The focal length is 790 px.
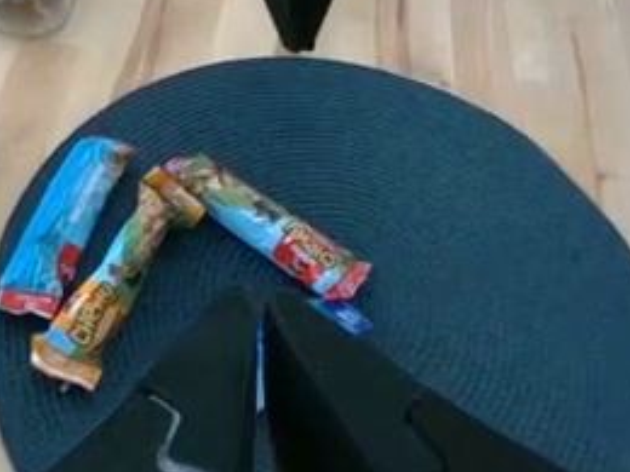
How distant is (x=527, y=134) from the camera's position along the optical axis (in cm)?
55.6

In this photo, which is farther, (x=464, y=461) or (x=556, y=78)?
(x=556, y=78)

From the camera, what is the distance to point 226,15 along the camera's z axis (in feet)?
1.866

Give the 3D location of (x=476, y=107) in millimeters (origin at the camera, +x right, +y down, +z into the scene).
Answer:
(107, -89, 557)

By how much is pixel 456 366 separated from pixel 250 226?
132mm

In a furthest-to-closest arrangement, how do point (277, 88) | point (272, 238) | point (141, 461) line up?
point (277, 88), point (272, 238), point (141, 461)

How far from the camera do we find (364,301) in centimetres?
45.0

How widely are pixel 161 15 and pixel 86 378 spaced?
293 mm

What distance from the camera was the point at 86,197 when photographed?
0.427 m

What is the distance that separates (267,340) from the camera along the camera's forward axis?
0.301 feet

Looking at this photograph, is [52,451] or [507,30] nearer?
[52,451]

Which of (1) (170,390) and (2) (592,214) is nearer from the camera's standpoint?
(1) (170,390)

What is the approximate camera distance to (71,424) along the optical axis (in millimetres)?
373

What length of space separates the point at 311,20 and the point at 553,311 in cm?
22.3

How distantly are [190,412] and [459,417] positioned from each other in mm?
24

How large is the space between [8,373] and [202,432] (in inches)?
13.74

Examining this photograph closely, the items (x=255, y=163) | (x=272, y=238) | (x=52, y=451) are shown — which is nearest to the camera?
(x=52, y=451)

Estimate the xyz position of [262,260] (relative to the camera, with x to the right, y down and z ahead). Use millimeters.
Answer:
(-31, 13, 451)

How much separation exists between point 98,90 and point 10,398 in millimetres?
220

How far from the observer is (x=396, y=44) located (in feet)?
1.920

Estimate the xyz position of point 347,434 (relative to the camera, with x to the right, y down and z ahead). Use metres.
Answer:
(0.002, 0.017, 0.068)

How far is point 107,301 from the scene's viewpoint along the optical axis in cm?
39.0

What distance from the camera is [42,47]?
1.692 ft
